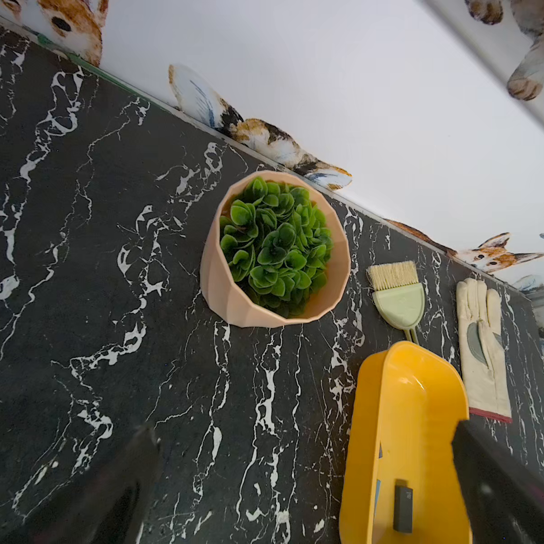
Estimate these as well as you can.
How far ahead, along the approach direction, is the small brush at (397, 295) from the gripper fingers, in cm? 36.1 cm
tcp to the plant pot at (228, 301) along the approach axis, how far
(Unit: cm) 15.9 cm
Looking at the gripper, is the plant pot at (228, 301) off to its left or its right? Left
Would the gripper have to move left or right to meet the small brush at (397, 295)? Right
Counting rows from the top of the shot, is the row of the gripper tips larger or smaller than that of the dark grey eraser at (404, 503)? Smaller
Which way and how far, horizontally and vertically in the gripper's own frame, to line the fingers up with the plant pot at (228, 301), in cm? Left by 6.9 cm / down by 5.5 cm
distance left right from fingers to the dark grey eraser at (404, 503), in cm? Right by 11.9 cm
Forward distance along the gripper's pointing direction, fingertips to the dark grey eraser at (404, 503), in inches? 5.9 in
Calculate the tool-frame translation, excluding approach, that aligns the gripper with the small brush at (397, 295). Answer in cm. Right by 14.5 cm / down by 17.7 cm
